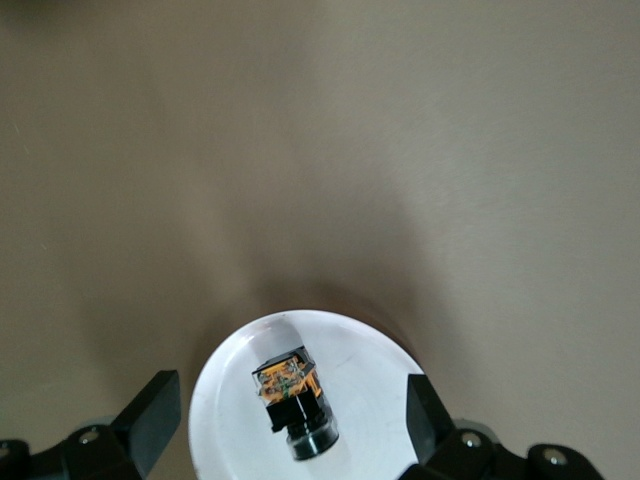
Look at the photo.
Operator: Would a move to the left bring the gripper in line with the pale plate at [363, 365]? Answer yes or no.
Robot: no
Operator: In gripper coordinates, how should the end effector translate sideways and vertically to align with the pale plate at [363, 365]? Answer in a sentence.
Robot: It's 4.0 cm right and 3.9 cm down in the gripper's frame.
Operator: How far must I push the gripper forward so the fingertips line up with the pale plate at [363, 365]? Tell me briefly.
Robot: 10.3 cm from the fingertips.
